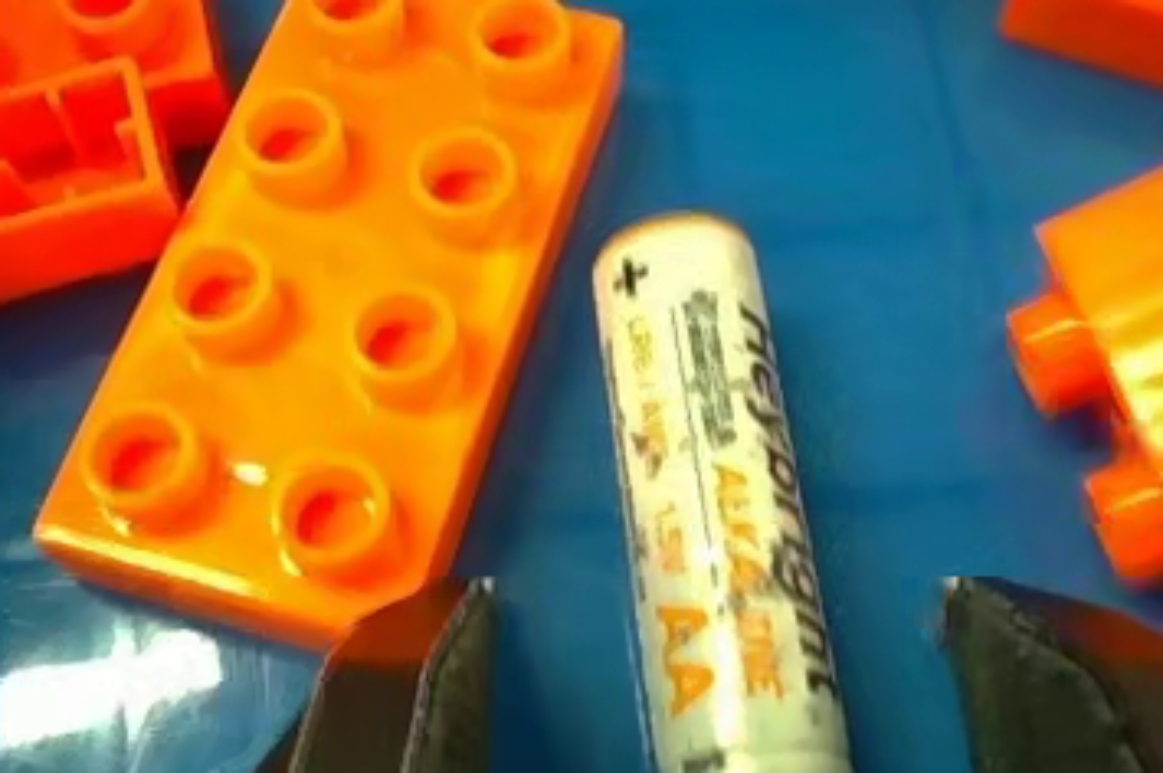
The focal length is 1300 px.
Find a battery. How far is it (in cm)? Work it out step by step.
Position in the image: (742, 686)
Endpoints: (631, 531), (802, 501)
Size in pixels = √((802 − 631)² + (531 − 501)²) = 174 px
True size ≈ 1.4 cm
Distance from the camera = focal length × true size ÷ size in pixels = 1300 × 1.4 ÷ 174 = 10.5 cm
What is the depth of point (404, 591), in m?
0.103
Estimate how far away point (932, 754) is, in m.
0.105
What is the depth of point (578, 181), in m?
0.123
